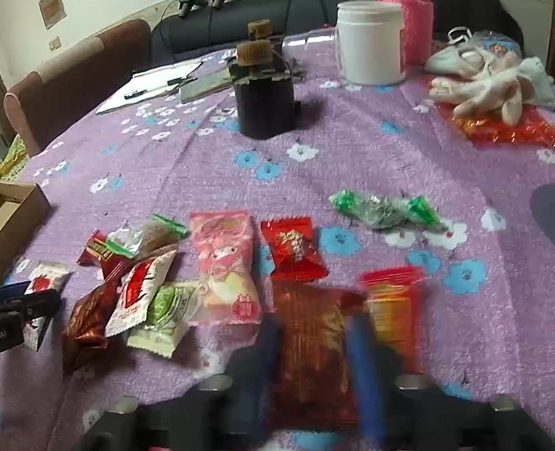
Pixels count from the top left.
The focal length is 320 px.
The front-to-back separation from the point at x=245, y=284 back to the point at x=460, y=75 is 15 centimetres.
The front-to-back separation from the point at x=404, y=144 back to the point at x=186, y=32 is 111 centimetres.
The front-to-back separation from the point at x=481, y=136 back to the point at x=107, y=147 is 16 centimetres.
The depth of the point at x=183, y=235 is 22 centimetres.
